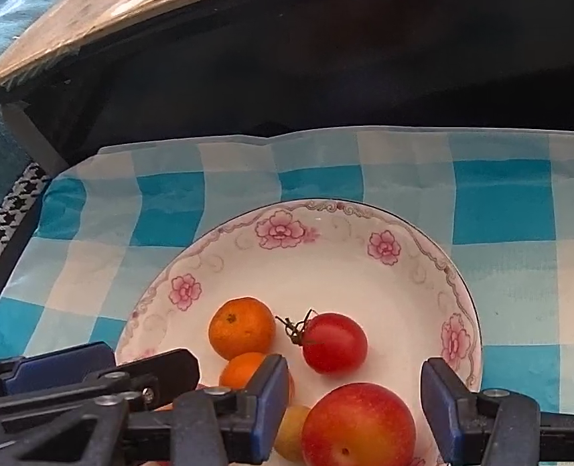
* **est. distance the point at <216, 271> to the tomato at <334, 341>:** 9.2 cm
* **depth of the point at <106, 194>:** 37.4 cm
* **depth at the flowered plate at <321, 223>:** 26.6 cm
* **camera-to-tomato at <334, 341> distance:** 21.8 cm
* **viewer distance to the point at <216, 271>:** 28.2 cm
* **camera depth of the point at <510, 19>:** 20.8 cm
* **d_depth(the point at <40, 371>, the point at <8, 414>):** 7.5 cm
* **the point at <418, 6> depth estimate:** 21.7 cm
